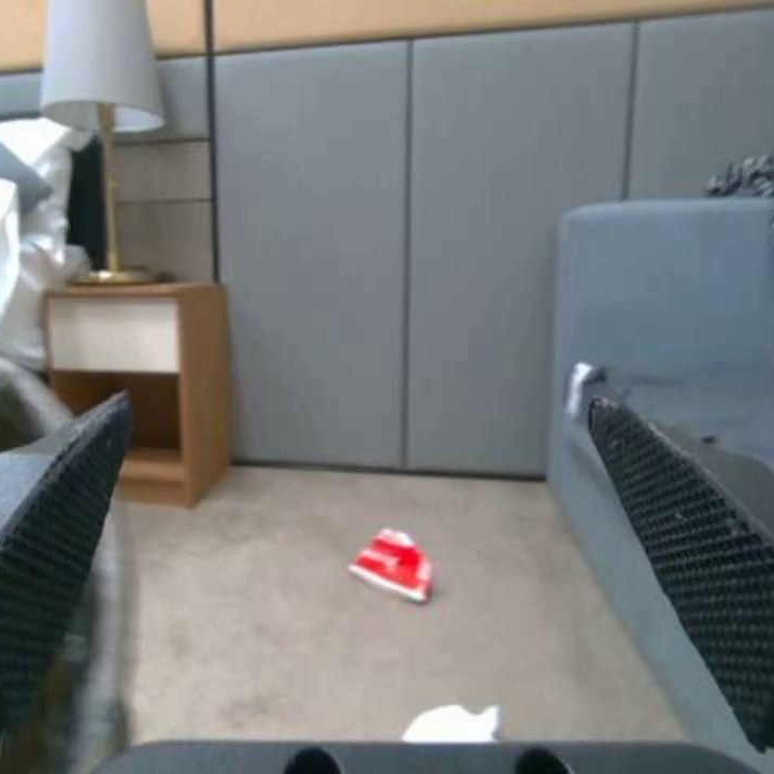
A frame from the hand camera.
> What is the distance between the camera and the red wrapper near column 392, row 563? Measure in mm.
Roughly 1033 mm.
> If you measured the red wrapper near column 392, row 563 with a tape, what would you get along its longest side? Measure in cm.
Roughly 14.6 cm.
